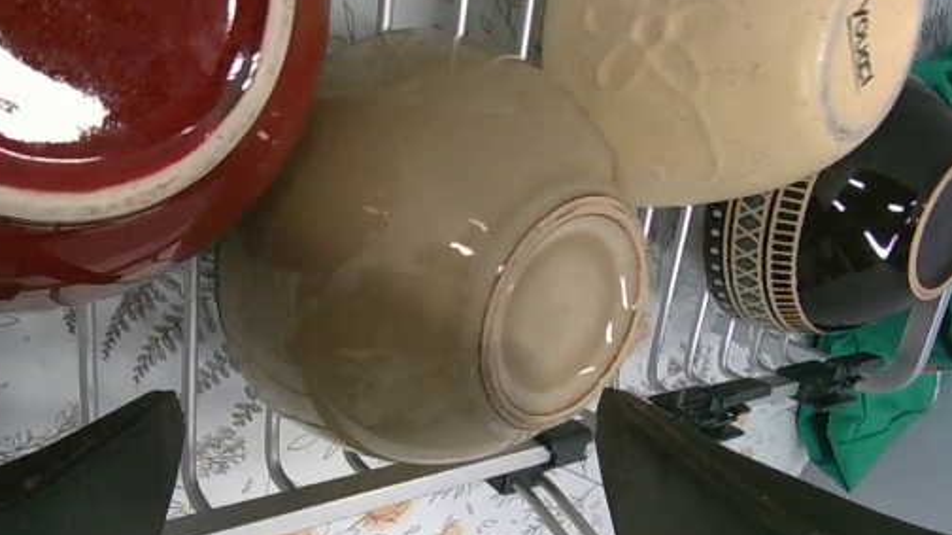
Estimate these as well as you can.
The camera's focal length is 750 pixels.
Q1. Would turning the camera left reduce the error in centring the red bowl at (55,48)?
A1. yes

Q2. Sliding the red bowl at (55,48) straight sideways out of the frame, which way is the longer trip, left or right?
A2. right

